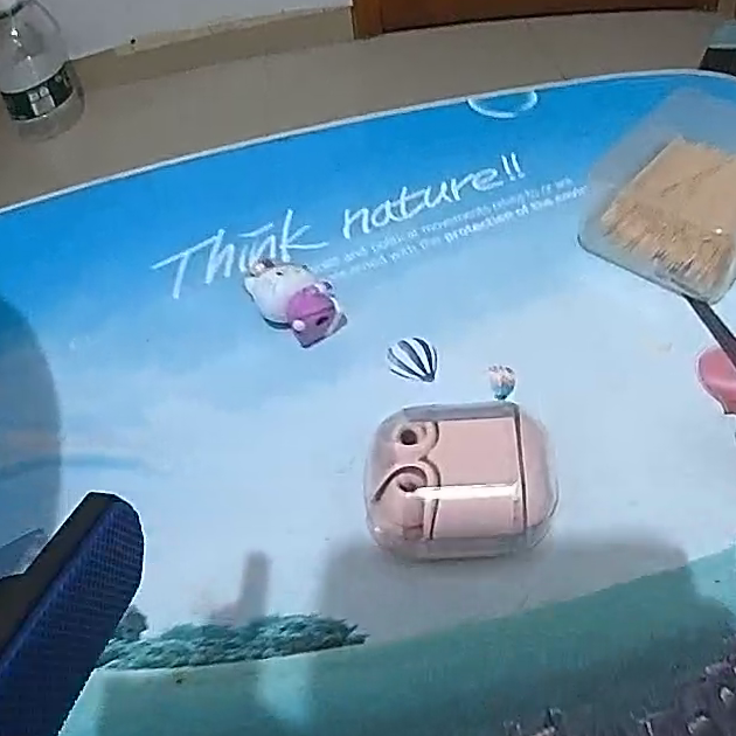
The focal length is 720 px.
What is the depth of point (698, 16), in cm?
163.9
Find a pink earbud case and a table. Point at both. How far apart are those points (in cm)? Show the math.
Pink earbud case: at (460, 484), depth ~ 17.1 cm
Table: at (326, 622), depth ~ 17.3 cm
Gap in the image plane ~ 5.3 cm
Depth gap = 17.3 - 17.1 = 0.2 cm
Total distance = sqrt(gap in the image plane**2 + depth gap**2) = sqrt(5.3**2 + 0.2**2) = 5.3 cm
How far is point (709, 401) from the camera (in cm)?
21.8
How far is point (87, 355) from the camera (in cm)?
24.0
